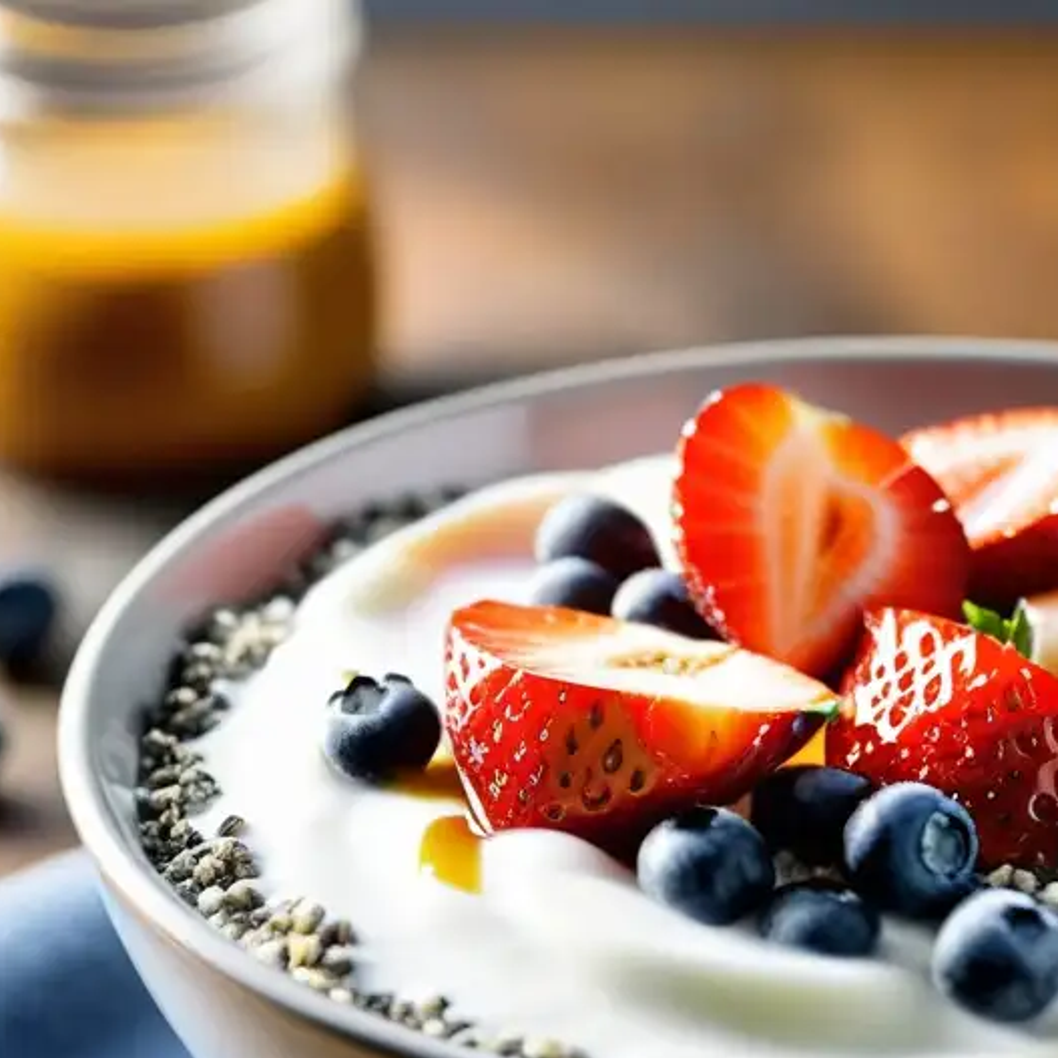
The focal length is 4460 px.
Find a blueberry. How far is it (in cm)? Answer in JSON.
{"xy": [1002, 956], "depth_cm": 40.0}
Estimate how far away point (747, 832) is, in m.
0.42
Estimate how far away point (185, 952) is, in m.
0.41
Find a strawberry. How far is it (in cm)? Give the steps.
Location: (611, 719)
Endpoints: (446, 711), (816, 729)
Apparent size = √((816 - 446)² + (729 - 711)²) = 370 px
Physical size ≈ 3.6 cm
Depth = focal length · physical size / apparent size = 4460 · 3.6 / 370 = 43.4 cm
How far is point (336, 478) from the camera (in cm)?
50.0
